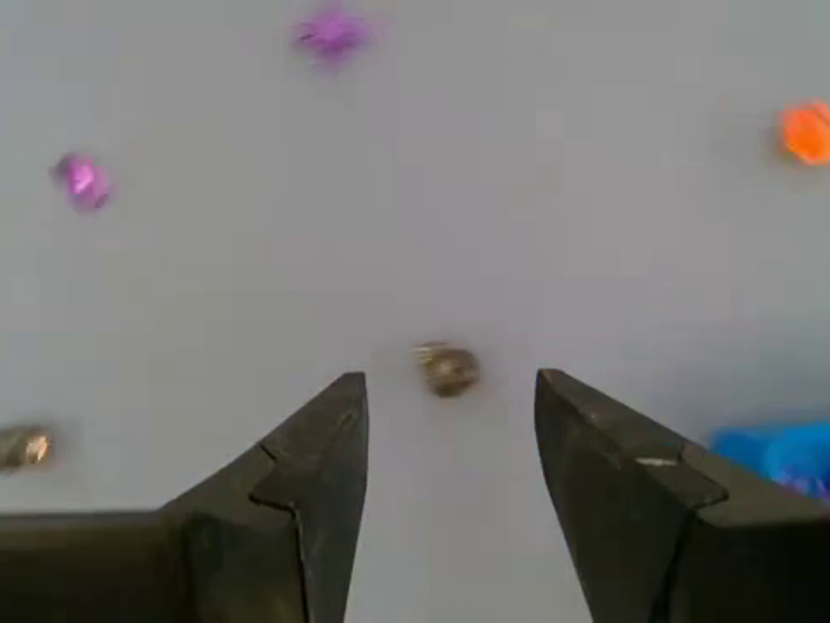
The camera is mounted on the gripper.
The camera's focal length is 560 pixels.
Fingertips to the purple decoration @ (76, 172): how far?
20.3cm
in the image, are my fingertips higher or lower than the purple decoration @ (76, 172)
lower
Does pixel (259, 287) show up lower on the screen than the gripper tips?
no
